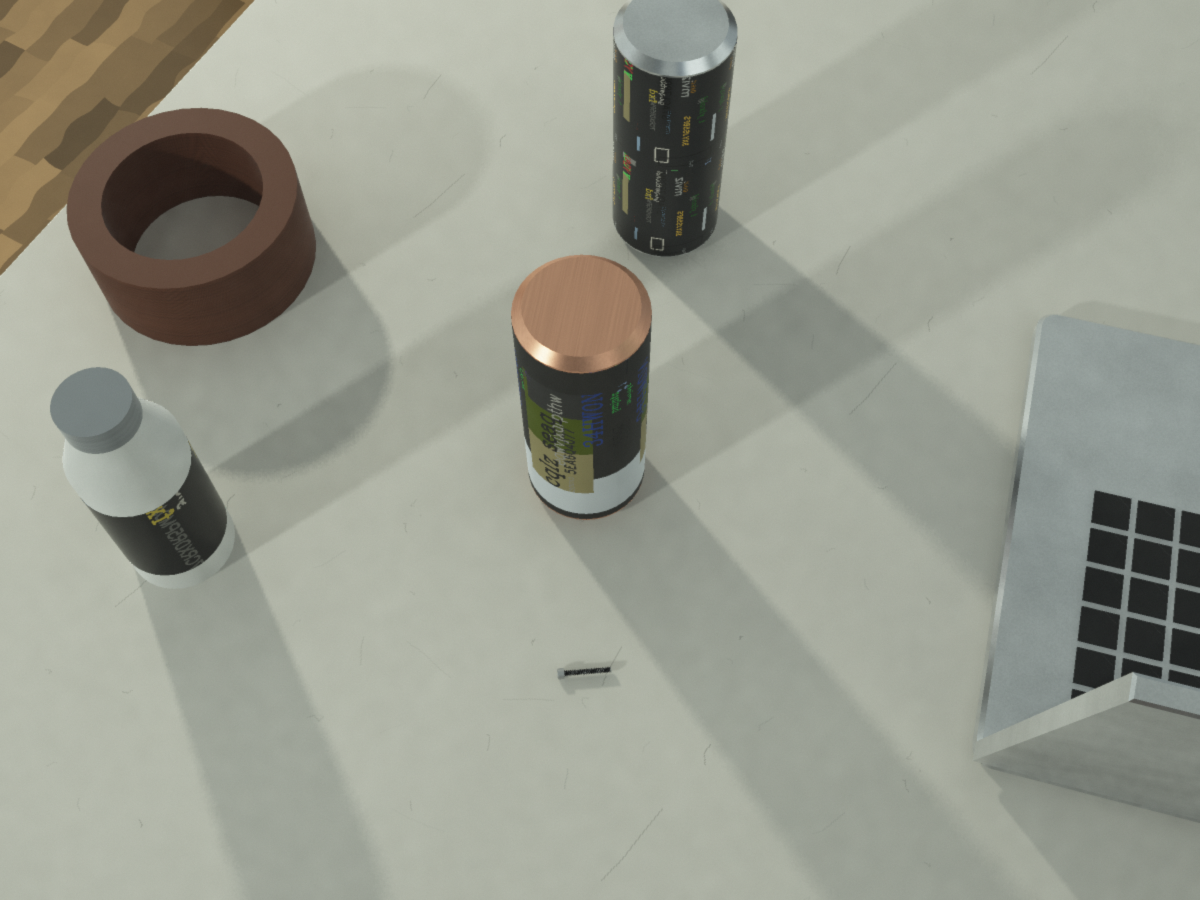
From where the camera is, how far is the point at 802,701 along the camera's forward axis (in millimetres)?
575

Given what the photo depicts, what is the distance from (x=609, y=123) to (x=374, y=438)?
0.724 ft

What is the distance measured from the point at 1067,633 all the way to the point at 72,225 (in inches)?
19.01

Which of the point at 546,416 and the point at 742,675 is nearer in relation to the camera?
the point at 546,416

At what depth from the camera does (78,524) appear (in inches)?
24.25

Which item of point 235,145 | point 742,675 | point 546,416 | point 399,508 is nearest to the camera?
point 546,416

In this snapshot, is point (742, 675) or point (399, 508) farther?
point (399, 508)

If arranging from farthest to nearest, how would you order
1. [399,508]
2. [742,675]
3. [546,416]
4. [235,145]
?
[235,145] → [399,508] → [742,675] → [546,416]

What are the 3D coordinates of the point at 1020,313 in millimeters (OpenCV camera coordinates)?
(206, -67, 667)

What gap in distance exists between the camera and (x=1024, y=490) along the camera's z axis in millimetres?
608

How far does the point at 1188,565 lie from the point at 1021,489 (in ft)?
0.250

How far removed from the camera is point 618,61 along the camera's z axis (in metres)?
0.583

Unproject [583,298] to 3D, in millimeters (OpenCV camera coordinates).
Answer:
(-6, -57, 511)

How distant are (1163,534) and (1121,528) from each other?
0.71 inches

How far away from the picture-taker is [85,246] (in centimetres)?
63.0

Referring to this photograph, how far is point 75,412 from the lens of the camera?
50.2 centimetres

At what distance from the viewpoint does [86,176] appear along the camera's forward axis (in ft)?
2.133

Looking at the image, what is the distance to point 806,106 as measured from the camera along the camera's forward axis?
2.400 feet

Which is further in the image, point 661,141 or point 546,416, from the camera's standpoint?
point 661,141

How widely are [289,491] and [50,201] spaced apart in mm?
1299

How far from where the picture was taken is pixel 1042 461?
61.5cm

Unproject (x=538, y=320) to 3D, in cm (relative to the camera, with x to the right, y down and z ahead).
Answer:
(-2.3, -4.8, 50.6)

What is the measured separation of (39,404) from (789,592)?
0.362m
